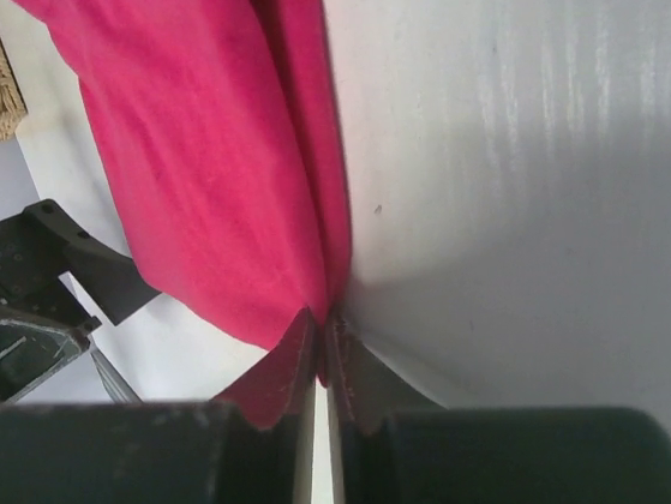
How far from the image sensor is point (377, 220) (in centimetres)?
12.4

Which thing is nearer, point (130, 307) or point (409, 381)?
point (409, 381)

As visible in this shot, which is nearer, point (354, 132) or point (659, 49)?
point (659, 49)

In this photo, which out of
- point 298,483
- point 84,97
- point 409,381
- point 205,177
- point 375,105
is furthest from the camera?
point 84,97

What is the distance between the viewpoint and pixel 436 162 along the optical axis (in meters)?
0.105

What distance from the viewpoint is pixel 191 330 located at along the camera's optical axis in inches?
11.81

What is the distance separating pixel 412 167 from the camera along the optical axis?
0.110 metres

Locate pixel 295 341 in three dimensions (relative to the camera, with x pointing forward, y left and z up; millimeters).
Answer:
(113, 10, -22)

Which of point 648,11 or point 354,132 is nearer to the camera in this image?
point 648,11

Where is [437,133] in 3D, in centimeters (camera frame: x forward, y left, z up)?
(10.2, -2.2, 2.5)

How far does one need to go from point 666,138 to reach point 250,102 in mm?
97

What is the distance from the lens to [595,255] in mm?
85

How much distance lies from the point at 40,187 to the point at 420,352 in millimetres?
617

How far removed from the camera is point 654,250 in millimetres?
78

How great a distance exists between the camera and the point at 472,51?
92 mm

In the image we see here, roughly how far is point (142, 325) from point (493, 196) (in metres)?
0.378

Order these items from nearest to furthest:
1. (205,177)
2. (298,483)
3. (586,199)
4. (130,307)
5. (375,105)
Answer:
(298,483)
(586,199)
(375,105)
(205,177)
(130,307)

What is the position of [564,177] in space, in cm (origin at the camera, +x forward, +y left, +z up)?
(8.5, -4.1, 1.3)

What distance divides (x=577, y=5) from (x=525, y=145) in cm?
2.4

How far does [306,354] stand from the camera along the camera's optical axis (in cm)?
10.6

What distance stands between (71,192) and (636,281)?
1.578 feet

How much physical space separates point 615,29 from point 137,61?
6.49 inches

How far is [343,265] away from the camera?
0.138 m
